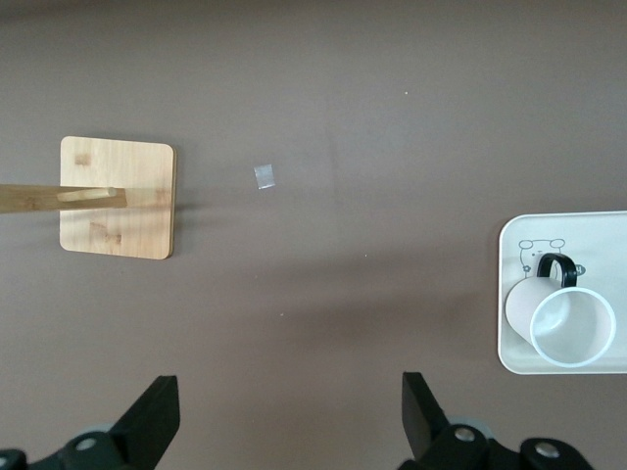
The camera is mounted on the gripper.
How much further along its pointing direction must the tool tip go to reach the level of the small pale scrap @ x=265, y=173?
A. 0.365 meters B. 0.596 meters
A
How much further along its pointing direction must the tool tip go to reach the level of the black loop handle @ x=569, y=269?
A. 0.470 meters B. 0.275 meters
B
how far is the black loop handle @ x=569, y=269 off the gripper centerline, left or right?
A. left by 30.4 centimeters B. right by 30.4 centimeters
B
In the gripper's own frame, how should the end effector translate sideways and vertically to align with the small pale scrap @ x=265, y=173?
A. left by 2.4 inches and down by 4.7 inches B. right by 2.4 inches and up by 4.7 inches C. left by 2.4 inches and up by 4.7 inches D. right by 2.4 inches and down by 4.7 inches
C
